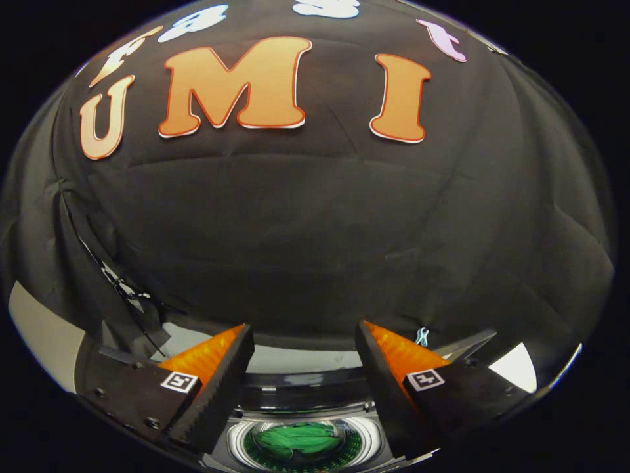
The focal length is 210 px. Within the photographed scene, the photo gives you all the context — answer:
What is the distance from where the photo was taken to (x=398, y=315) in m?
0.914

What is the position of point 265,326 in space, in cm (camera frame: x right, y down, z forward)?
(-22.5, 47.3, 87.2)

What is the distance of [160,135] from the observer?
354mm

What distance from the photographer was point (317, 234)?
59.4cm

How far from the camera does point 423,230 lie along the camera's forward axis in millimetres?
635

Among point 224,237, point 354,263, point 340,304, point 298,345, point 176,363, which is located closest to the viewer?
point 176,363

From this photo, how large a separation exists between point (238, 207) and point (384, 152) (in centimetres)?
41.1

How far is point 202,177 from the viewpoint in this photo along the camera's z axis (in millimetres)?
450

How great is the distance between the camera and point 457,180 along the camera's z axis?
541 mm

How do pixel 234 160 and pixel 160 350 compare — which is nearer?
pixel 234 160

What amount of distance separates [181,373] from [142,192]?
2.002 ft

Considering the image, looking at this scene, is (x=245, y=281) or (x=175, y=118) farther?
(x=245, y=281)

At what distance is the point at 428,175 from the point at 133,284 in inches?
50.99

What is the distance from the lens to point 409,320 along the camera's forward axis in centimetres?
95.5

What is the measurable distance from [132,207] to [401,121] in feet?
2.687

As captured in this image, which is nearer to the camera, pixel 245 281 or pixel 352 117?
pixel 352 117

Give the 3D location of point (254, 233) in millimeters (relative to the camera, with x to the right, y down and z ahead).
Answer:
(-166, -10, 569)

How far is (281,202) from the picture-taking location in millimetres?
522

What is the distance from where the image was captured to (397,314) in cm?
90.7

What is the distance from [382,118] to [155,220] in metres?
0.710

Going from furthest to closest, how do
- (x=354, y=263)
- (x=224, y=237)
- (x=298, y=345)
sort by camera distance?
(x=298, y=345) → (x=354, y=263) → (x=224, y=237)

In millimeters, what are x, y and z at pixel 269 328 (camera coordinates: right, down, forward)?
(-211, 497, 889)

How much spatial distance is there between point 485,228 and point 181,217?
1049mm
